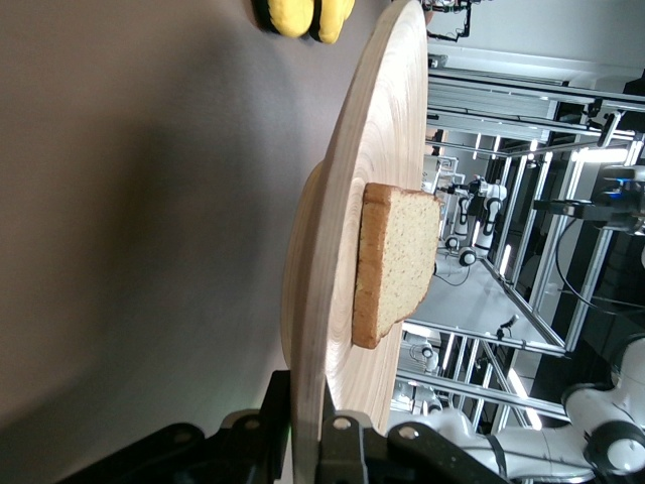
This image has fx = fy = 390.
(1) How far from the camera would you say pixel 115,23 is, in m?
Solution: 0.12 m
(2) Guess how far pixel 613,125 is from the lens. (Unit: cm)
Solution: 127 cm
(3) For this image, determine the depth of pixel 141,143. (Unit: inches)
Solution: 6 in
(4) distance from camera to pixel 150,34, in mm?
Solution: 140 mm
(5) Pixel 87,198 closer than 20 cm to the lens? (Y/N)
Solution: Y
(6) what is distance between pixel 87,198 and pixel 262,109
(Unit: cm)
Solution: 15 cm
